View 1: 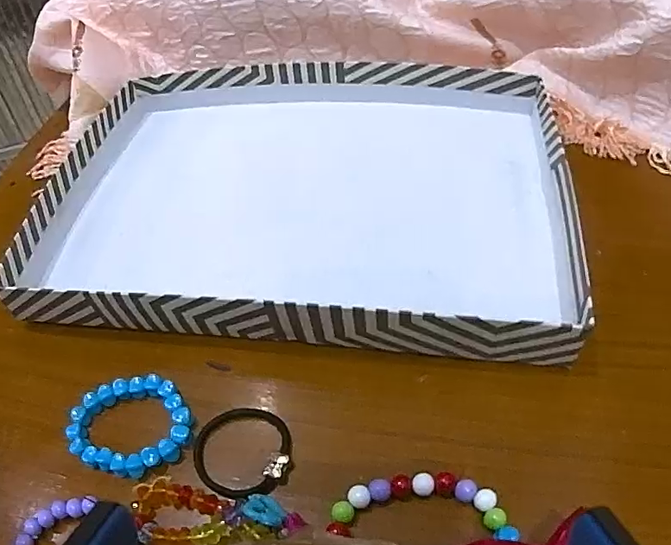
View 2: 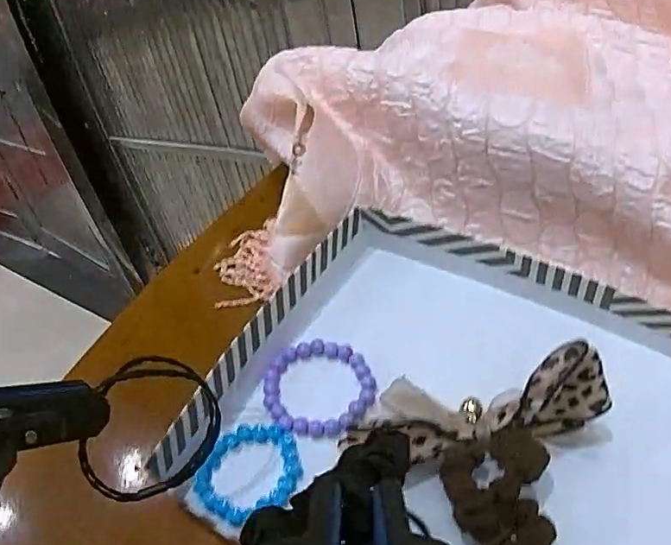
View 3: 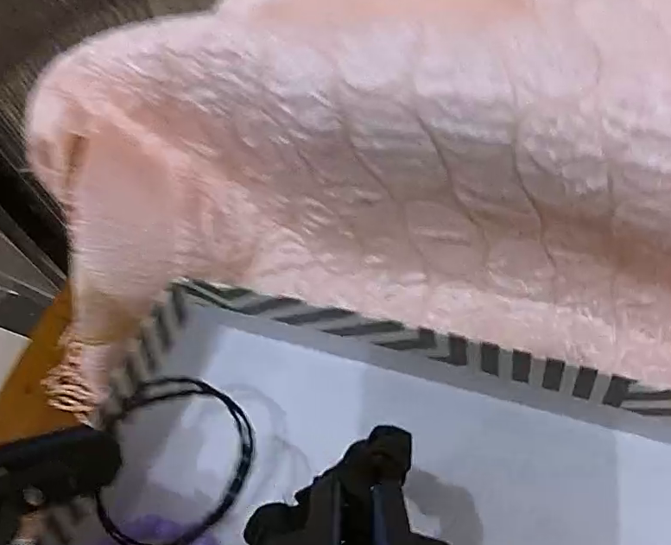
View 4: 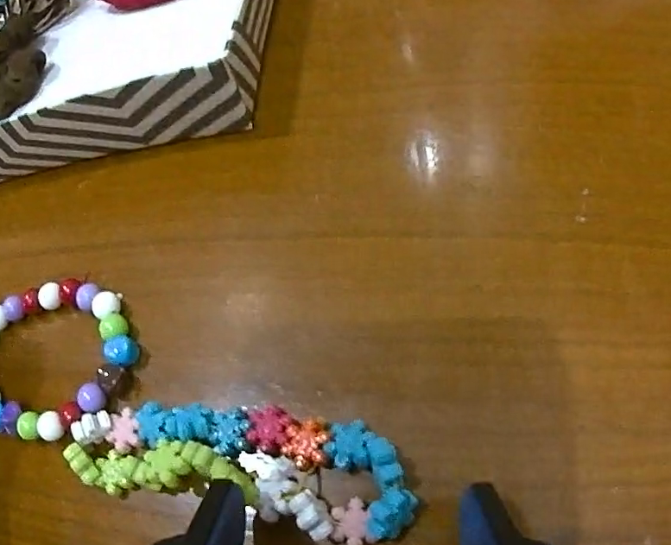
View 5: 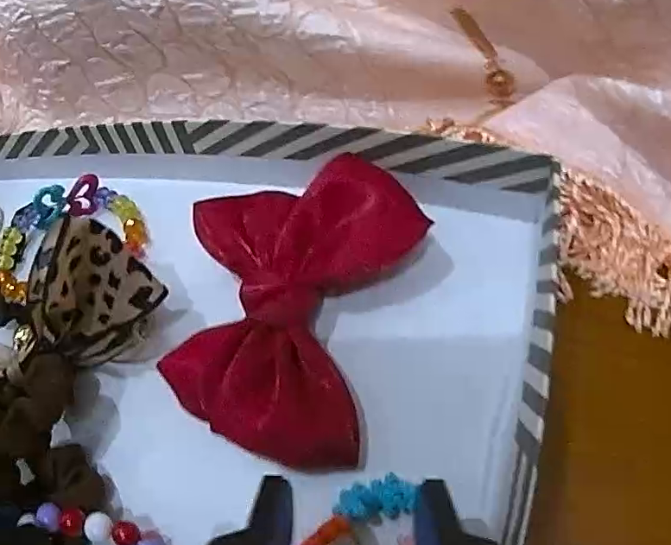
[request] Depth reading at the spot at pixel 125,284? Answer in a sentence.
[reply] The camera sees the spot at pixel 125,284 at a depth of 0.170 m.
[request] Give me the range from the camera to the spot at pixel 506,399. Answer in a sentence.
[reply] The spot at pixel 506,399 has a depth from the camera of 0.158 m.
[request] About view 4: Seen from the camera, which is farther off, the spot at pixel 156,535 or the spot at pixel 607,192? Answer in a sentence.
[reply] Comparing how far the spot at pixel 156,535 and the spot at pixel 607,192 are from the camera, the farther is the spot at pixel 607,192.
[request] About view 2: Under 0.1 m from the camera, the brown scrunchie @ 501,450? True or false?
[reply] False
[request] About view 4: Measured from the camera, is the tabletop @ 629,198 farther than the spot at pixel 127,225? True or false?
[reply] False
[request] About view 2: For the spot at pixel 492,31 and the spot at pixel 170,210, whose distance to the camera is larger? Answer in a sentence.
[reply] Of the spot at pixel 492,31 and the spot at pixel 170,210, the camera is farther from the spot at pixel 170,210.
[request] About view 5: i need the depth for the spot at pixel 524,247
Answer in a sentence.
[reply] Seen from the camera, the spot at pixel 524,247 lies at a depth of 0.188 m.
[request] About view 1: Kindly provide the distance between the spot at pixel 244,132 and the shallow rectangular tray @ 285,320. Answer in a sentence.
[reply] The distance from the spot at pixel 244,132 to the shallow rectangular tray @ 285,320 is 0.199 m.
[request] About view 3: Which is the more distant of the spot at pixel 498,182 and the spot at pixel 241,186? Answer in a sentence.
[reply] Between the spot at pixel 498,182 and the spot at pixel 241,186, the object deeper in the scene is the spot at pixel 241,186.
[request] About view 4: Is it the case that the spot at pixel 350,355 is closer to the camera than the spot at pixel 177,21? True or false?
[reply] True
